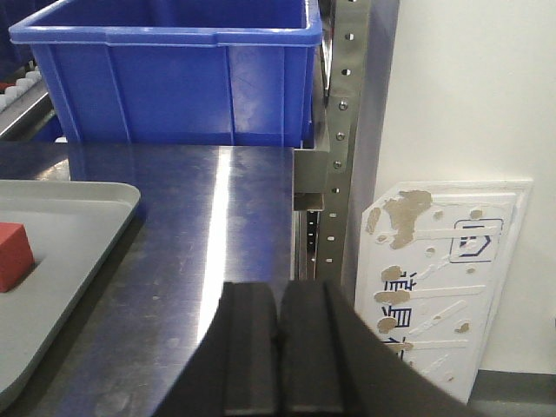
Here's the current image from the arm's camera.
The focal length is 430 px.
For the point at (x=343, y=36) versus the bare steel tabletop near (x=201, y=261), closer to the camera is the bare steel tabletop near (x=201, y=261).
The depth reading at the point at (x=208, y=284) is 0.313 metres.
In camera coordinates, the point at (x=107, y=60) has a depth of 0.490 metres.
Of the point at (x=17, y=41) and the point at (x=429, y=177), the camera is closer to the point at (x=17, y=41).
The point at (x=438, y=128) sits 0.749 metres from the camera.
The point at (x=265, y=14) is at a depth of 0.844 metres.
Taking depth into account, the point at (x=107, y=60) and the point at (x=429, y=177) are 0.570 metres apart.
